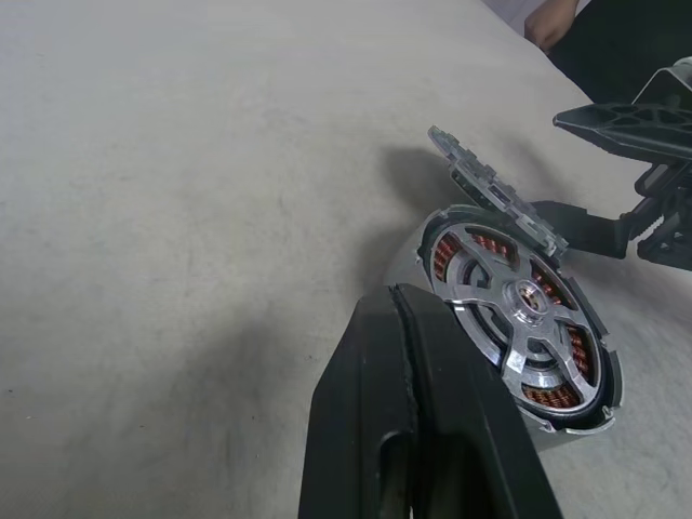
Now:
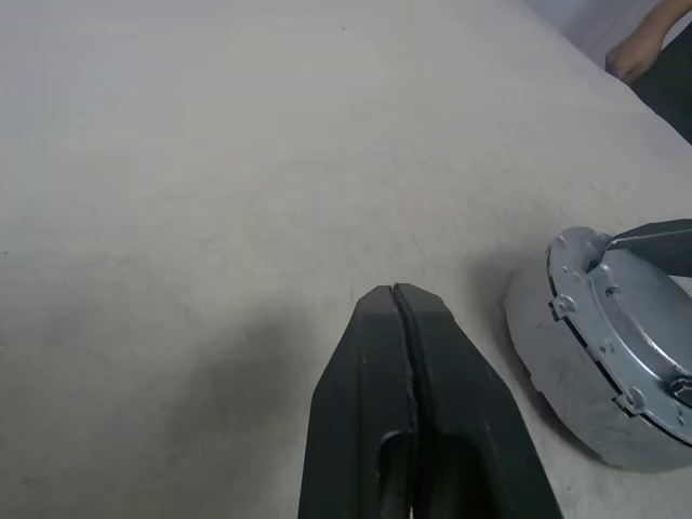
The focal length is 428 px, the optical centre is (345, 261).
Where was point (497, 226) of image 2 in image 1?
[396, 194]
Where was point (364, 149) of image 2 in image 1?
[247, 111]
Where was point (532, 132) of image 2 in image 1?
[441, 94]
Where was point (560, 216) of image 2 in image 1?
hidden
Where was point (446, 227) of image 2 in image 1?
[337, 197]
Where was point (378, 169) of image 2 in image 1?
[262, 133]
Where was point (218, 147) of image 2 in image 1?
[55, 107]
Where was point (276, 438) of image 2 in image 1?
[103, 456]
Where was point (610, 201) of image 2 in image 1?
[516, 166]
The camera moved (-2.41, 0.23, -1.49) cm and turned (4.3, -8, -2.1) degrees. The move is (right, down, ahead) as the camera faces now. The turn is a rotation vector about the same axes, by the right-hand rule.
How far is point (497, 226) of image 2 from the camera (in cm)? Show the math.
In image 1: (396, 194)
Lens distortion: small
Without the rotation = (396, 194) rotated by (-4.3, 8, 2.1) degrees = (459, 228)
Parallax in x = 459 - 497 = -38 px
Pixels from centre = 459 - 345 = 114 px
Depth = (focal length * move right - pixels from centre * move ahead) / parallax = (428 * (-2.41) - 114 * (-1.49)) / (-38) = (-1031.48 - (-169.86)) / (-38) = -861.62 / (-38) = 22.7 cm
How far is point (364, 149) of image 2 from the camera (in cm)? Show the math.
In image 1: (247, 111)
Lens distortion: small
Without the rotation = (247, 111) rotated by (-4.3, 8, 2.1) degrees = (315, 147)
Parallax in x = 315 - 364 = -49 px
Pixels from centre = 315 - 345 = -30 px
Depth = (focal length * move right - pixels from centre * move ahead) / parallax = (428 * (-2.41) - (-30) * (-1.49)) / (-49) = (-1031.48 - 44.7) / (-49) = -1076.18 / (-49) = 22.0 cm
